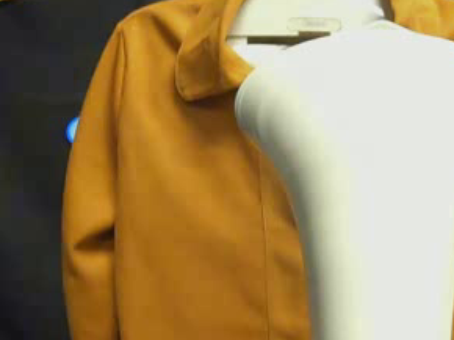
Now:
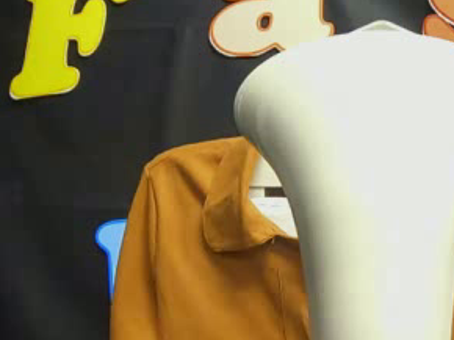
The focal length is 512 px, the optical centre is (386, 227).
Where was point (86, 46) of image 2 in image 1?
out of view
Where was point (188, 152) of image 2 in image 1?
[165, 6]
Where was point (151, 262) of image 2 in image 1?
[112, 122]
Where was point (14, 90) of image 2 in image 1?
out of view
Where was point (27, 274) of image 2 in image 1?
out of view
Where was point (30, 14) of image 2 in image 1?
out of view
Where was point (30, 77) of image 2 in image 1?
out of view
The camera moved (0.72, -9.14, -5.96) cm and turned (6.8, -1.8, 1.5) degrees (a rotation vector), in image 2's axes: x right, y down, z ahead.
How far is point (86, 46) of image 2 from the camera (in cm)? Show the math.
In image 1: out of view, so can't triangulate
Depth ≈ 81.2 cm
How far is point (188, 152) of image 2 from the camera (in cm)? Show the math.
In image 1: (165, 6)
Lens distortion: too large to triangulate
Depth ≈ 49.0 cm
